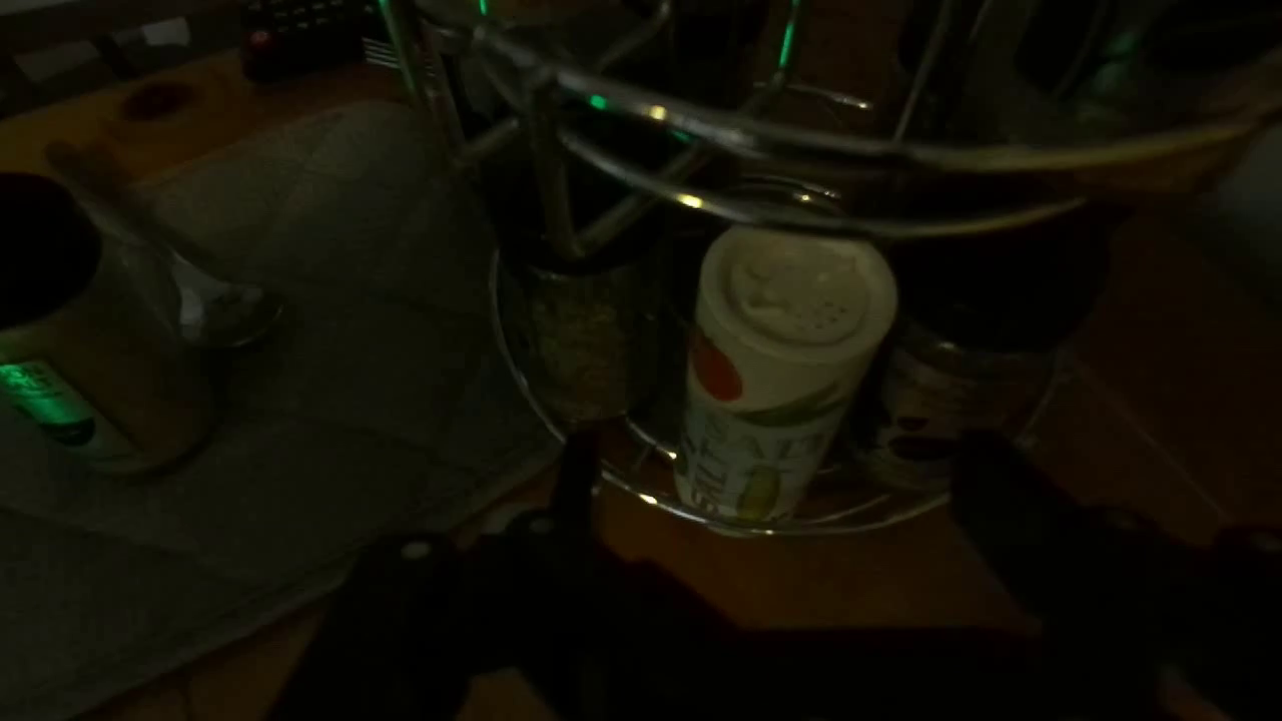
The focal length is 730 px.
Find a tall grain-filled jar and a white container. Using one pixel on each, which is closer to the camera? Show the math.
Tall grain-filled jar: at (104, 382), depth: about 19.7 cm
White container: at (794, 306), depth: about 14.3 cm
Comparison: 14.3 < 19.7
Answer: white container
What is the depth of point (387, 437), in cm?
23.9
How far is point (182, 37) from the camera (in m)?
1.405
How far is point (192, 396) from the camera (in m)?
0.227
